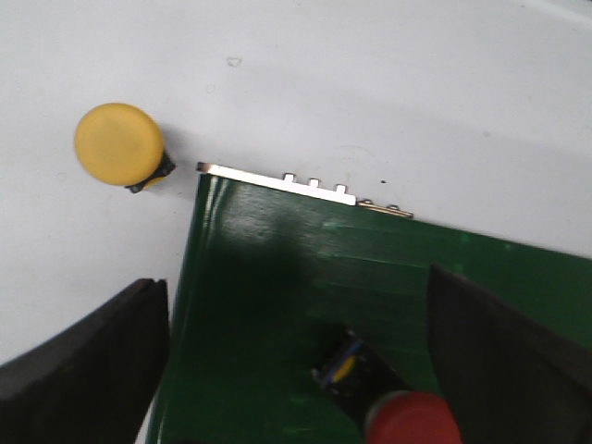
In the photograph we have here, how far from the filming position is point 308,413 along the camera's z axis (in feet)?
0.764

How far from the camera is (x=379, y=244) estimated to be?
9.35 inches

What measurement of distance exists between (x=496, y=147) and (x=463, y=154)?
2.5 cm

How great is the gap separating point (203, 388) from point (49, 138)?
171mm

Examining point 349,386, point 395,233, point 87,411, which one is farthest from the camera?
point 395,233

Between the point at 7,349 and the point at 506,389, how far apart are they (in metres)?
0.285

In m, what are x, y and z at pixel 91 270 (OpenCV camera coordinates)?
(-0.125, 0.042, 0.277)

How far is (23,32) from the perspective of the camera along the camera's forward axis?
0.879ft

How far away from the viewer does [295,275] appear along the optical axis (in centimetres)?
23.1

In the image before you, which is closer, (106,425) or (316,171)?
(106,425)

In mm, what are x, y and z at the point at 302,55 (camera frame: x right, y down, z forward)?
(4, -96, 297)

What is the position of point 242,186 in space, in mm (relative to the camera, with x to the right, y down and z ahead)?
(-27, -7, 224)

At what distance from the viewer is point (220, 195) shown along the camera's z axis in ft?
0.730

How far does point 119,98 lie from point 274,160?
3.99 inches

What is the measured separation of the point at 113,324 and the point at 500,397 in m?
0.075

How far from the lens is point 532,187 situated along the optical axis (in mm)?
327

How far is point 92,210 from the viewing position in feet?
0.908

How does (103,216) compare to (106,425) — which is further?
(103,216)

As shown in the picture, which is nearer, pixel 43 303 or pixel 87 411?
pixel 87 411

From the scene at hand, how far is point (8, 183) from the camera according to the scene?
10.55 inches

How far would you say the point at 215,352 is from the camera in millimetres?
225

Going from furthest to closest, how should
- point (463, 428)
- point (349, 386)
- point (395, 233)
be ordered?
point (395, 233)
point (349, 386)
point (463, 428)

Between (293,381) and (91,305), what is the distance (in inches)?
5.29
